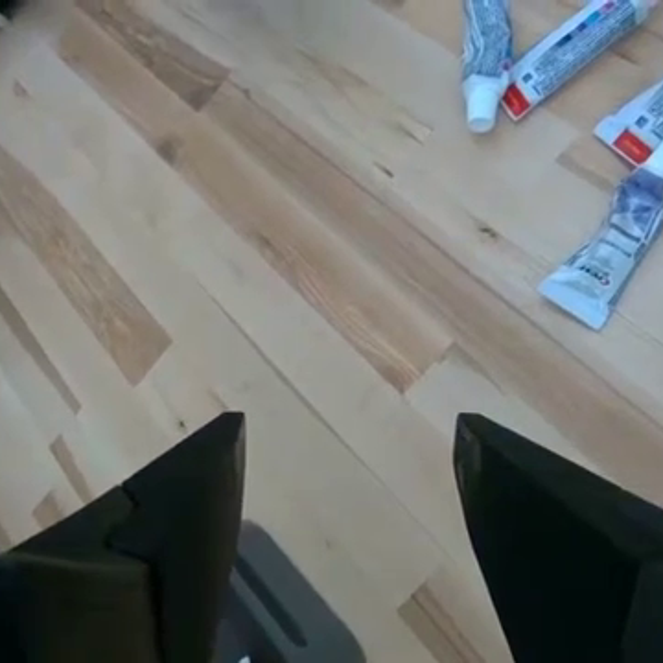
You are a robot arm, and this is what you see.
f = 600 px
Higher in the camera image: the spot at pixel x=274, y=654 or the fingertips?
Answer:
the fingertips
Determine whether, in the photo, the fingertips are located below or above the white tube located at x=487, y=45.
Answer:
below
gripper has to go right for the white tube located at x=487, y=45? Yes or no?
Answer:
yes
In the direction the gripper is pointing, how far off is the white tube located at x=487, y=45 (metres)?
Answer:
0.285 m
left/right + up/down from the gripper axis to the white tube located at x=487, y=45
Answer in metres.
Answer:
right by 0.100 m and up by 0.092 m
